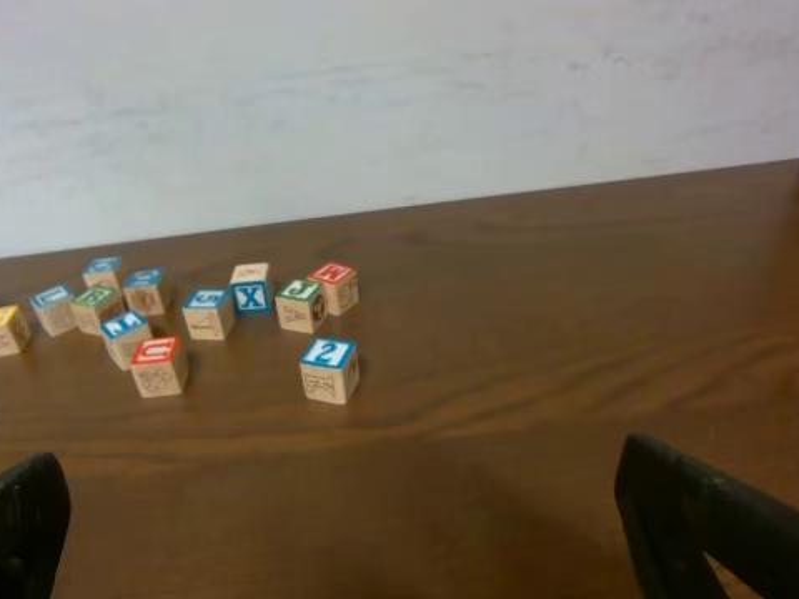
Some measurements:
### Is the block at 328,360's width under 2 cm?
no

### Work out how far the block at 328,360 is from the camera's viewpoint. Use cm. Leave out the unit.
34.4

